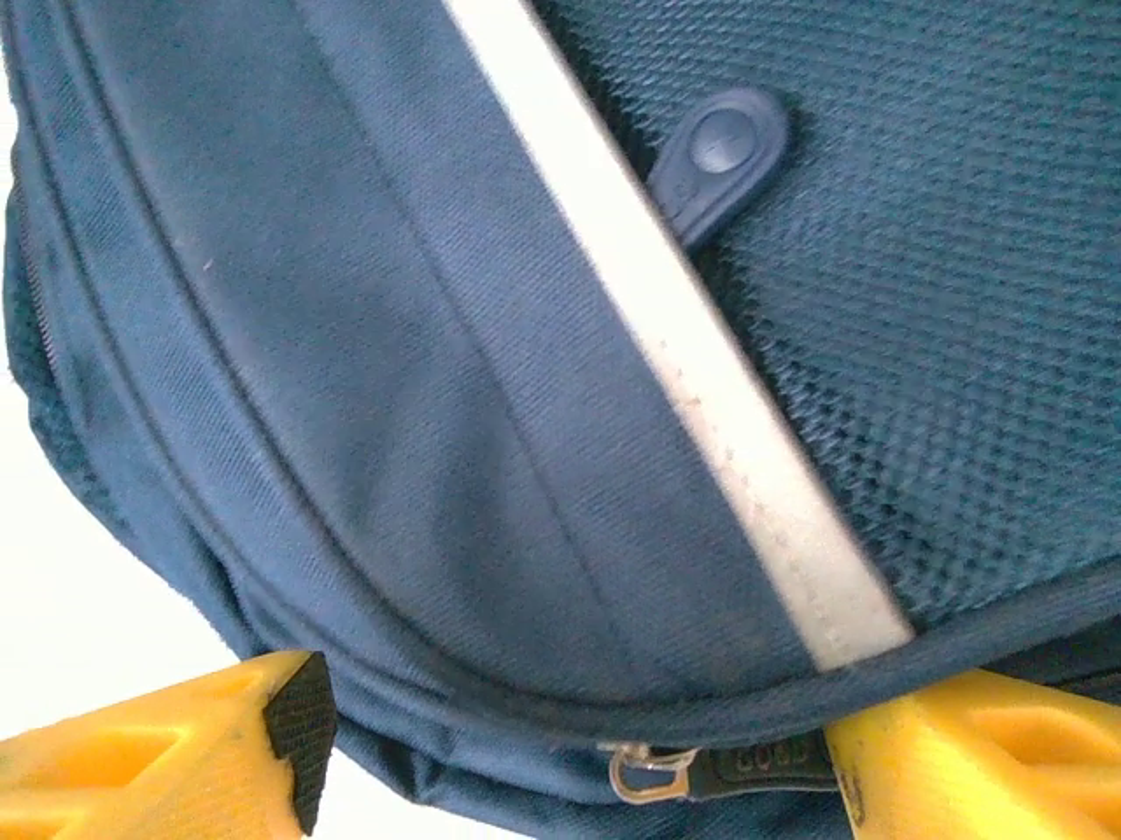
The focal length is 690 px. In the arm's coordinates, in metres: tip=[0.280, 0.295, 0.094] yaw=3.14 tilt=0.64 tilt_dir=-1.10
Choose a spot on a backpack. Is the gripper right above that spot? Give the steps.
Backpack: at (372, 349)
Where the gripper would land: (574, 679)
Offset right in the picture ≈ -0.026 m
Offset up in the picture ≈ 0.046 m
Picture right, in the arm's axes = (cos(yaw), sin(yaw)) = (cos(3.14), sin(3.14)) = (-1.000, 0.002)
Picture up, in the arm's axes = (-sin(yaw), cos(yaw)) = (-0.002, -1.000)
Move = offset right · picture right + offset up · picture up = -0.026 · (-1.000, 0.002) + 0.046 · (-0.002, -1.000) = (0.026, -0.046) m
Goal = tip + move = (0.280, 0.295) + (0.026, -0.046) = (0.306, 0.249) m
Distance to move = √(0.026² + (-0.046)²) = 0.053 m
Lined up (within 0.02 m)? 0.053 ≥ 0.02, so no
